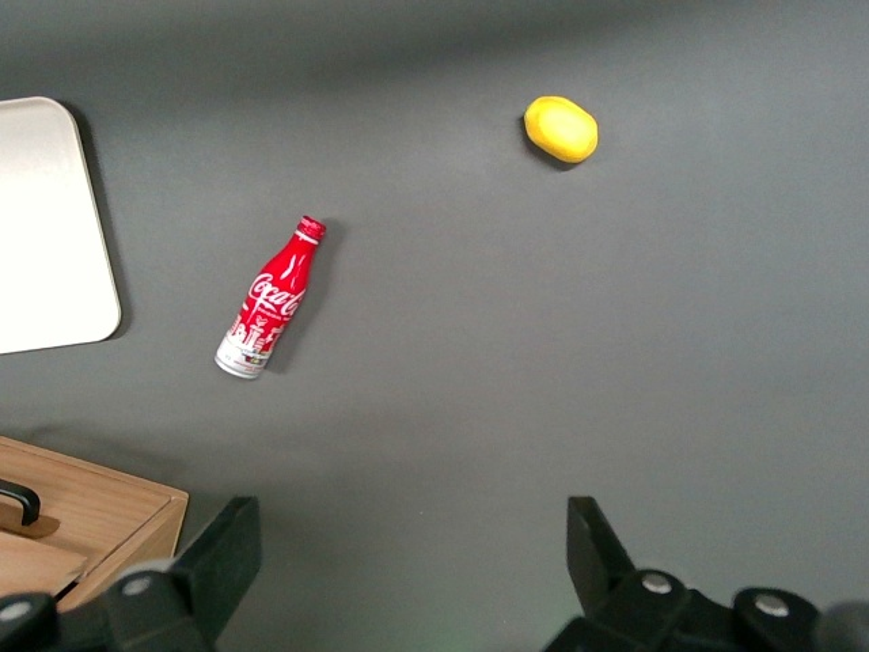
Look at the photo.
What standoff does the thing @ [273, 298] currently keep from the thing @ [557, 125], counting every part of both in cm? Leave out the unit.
24
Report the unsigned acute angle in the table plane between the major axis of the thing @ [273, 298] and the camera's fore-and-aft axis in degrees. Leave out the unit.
30
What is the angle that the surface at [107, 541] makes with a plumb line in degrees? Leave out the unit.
3
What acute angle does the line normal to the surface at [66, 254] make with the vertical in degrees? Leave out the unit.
0
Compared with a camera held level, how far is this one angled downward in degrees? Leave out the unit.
80
